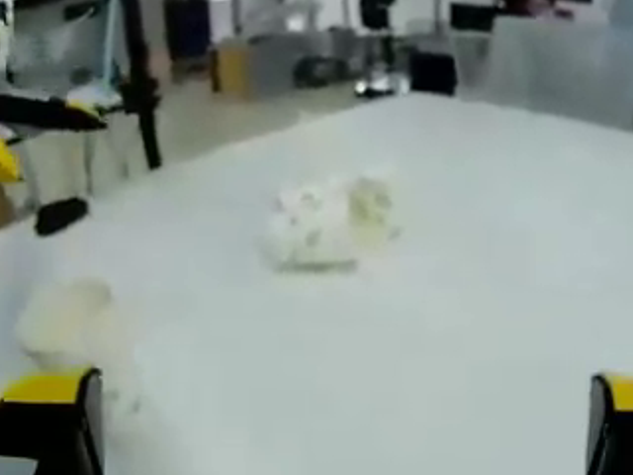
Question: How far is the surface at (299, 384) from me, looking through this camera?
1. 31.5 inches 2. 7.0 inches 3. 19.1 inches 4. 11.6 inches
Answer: 4

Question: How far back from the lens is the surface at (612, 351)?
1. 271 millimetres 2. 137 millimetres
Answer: 1

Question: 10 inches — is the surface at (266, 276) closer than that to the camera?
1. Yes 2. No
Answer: 2

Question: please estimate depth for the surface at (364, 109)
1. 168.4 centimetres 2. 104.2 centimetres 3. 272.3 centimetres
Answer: 2

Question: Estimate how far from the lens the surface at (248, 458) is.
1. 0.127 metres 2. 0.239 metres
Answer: 2

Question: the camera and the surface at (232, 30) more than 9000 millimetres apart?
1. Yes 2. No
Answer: 2

